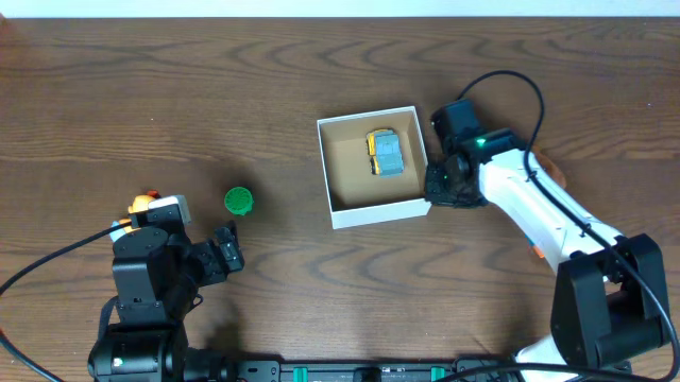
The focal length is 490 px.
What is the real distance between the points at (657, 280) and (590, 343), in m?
0.084
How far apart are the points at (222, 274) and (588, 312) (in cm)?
42.6
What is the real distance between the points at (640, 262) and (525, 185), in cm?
14.2
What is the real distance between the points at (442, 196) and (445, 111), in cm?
15.4
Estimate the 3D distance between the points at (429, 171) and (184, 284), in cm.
42.2
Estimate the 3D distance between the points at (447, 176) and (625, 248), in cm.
31.0
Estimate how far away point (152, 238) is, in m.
0.520
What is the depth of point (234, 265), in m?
0.654
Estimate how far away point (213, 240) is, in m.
0.623
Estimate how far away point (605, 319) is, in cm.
44.5
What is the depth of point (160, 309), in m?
0.507
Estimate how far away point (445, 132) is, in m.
0.704
